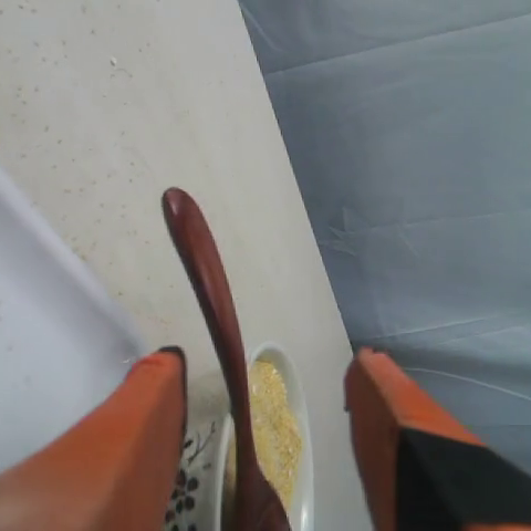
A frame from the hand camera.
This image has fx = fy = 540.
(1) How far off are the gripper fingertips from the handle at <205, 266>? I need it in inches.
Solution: Distance is 2.0 in.
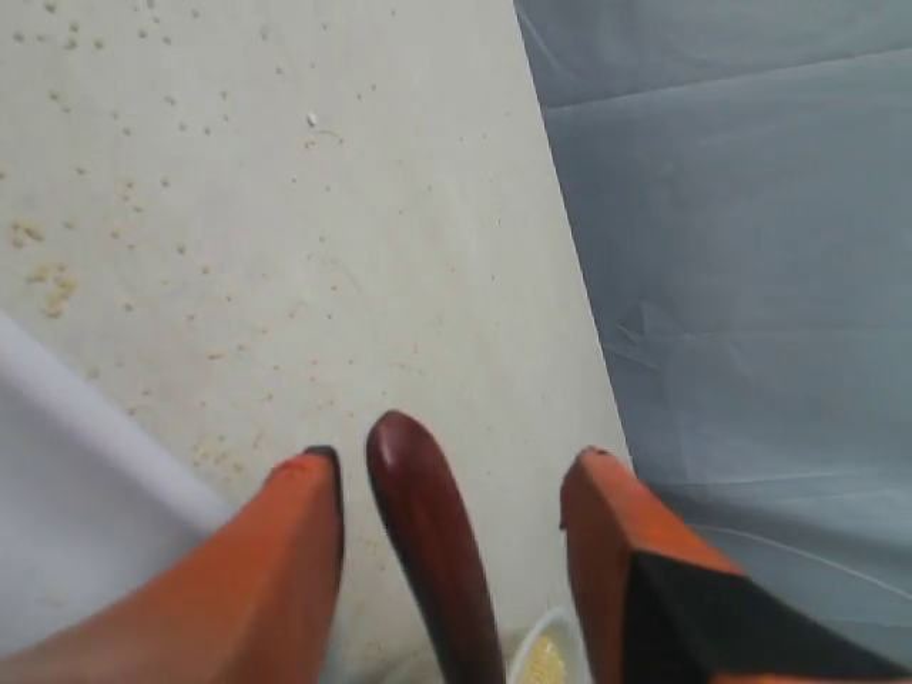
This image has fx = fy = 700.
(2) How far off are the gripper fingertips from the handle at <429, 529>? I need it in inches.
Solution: Distance is 0.7 in.
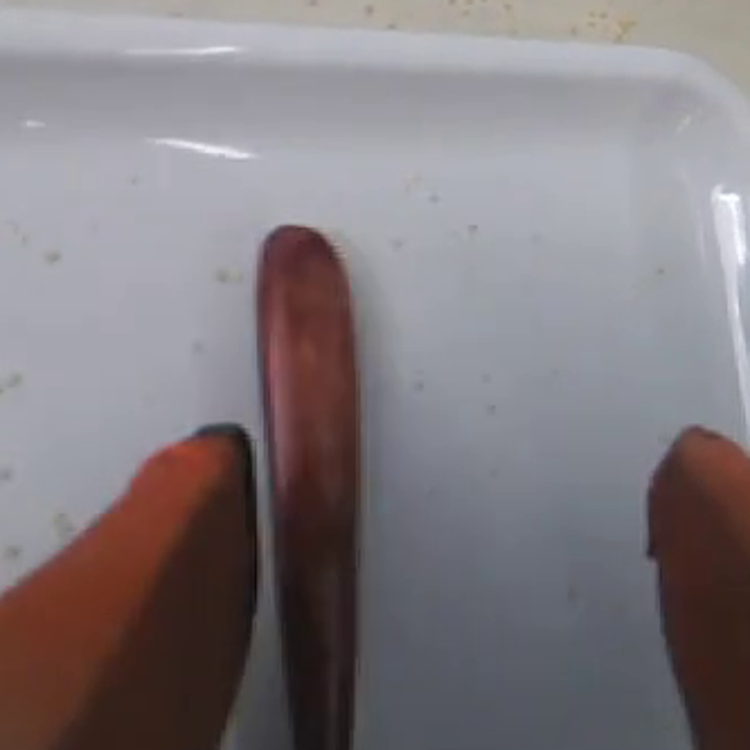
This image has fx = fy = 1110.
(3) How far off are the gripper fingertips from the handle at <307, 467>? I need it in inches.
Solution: Distance is 2.0 in.
